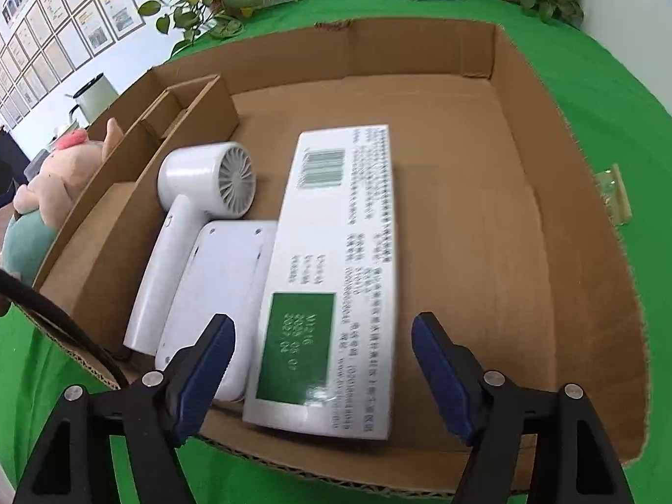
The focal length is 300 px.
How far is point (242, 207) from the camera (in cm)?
21.2
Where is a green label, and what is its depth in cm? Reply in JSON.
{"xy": [295, 355], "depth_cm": 12.0}
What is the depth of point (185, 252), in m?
0.179
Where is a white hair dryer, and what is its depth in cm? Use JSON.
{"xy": [205, 183], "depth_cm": 18.2}
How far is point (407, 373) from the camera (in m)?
0.136
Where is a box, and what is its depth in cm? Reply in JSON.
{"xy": [325, 340], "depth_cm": 12.1}
